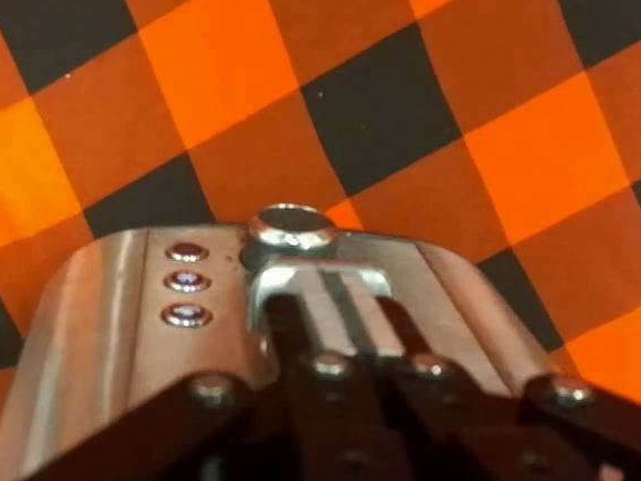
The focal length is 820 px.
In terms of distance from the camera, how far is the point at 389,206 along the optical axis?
0.927 ft

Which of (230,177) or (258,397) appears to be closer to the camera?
(258,397)

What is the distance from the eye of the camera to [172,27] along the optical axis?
0.846 feet

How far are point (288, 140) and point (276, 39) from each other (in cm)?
3.3

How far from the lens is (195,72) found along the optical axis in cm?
26.2

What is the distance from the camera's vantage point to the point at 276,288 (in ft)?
0.568

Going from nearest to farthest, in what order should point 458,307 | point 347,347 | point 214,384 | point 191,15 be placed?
point 214,384, point 347,347, point 458,307, point 191,15

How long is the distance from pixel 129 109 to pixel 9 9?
49mm

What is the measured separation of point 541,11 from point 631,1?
27mm

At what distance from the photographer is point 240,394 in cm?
11.9

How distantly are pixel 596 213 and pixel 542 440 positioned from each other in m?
0.196

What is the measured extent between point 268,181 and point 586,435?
16.9 cm

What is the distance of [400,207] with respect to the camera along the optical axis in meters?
0.283

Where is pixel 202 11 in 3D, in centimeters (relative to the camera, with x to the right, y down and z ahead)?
(-3.7, -7.2, 25.8)

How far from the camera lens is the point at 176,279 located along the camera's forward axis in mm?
199

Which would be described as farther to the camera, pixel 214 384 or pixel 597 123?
pixel 597 123

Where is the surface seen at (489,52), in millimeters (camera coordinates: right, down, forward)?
(52, -60, 273)

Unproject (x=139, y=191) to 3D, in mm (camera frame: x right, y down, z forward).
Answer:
(-60, -17, 270)

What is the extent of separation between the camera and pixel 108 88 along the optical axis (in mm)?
260

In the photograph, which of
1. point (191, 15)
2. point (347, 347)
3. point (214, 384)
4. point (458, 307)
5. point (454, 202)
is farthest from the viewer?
point (454, 202)

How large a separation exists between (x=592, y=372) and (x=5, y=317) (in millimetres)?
206

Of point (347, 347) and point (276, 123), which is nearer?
point (347, 347)

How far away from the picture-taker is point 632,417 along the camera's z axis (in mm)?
125
